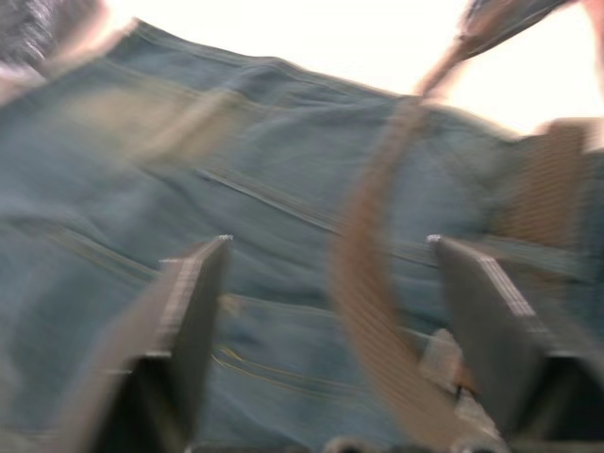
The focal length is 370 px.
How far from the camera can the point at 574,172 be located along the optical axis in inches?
8.15

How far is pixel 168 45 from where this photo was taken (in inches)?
15.36

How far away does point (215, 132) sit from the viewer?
0.992ft

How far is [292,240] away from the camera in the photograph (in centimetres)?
23.2

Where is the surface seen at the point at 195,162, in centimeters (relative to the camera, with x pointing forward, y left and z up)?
(28.5, 7.7, 4.5)

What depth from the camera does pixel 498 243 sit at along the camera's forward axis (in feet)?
0.661

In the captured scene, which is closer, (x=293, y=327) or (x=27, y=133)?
(x=293, y=327)

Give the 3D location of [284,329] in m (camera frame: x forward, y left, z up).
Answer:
(0.195, 0.007, -0.056)

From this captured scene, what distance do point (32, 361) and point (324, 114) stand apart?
248mm

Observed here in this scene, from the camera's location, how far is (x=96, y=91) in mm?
356

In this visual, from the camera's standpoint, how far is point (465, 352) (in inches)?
3.33

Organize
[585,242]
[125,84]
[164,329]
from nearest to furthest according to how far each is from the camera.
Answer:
[164,329]
[585,242]
[125,84]

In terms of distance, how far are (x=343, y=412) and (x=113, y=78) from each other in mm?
362

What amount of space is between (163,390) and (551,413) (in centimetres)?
6.7

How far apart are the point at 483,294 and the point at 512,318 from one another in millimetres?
10

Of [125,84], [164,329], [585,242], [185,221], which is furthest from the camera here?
[125,84]

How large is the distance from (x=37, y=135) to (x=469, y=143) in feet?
1.150

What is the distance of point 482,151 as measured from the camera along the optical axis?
0.827 feet

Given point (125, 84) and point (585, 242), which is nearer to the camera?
point (585, 242)

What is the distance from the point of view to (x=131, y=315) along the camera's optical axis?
67 mm

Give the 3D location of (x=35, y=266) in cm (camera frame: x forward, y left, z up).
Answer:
(22.7, 16.0, -2.8)

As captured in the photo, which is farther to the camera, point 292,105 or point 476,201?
point 292,105

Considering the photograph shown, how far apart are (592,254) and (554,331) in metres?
0.155
